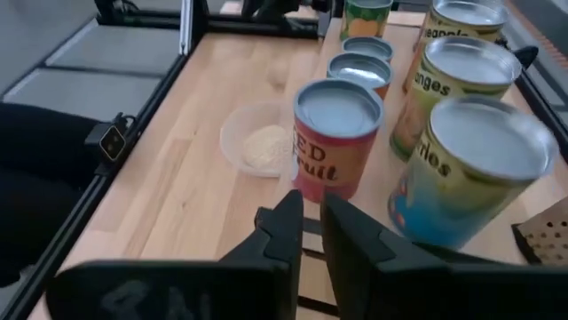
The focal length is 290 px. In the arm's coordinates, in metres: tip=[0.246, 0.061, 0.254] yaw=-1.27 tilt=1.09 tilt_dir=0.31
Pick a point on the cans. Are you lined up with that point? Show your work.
Cans: pixel (338, 138)
Spot straight below the gripper: below the picture
Error right in the picture ≈ 0.024 m
Error up in the picture ≈ 0.077 m
Picture right, in the arm's axes = (cos(yaw), sin(yaw)) = (cos(-1.27), sin(-1.27)) = (0.296, -0.955)
Picture up, in the arm's axes = (-sin(yaw), cos(yaw)) = (0.955, 0.296)
Move = error right * picture right + error up * picture up = 0.024 * (0.296, -0.955) + 0.077 * (0.955, 0.296) = (0.081, 0.000) m
Target = tip + move = (0.246, 0.061) + (0.081, 0.000) = (0.327, 0.061) m
Distance to move = sqrt(0.081^2 + 0.000^2) = 0.081 m
Lined up (within 0.02 m)? 0.081 >= 0.02, so no
